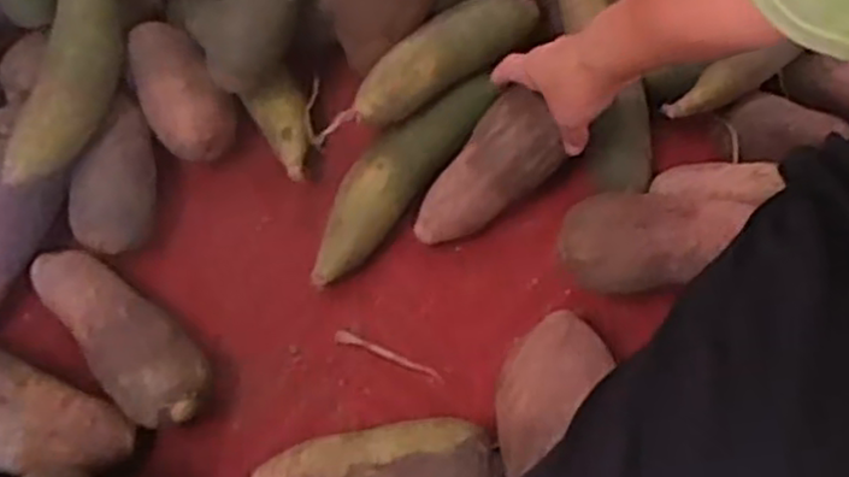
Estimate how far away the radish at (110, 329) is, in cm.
64.7
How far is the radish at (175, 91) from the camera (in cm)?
71.1
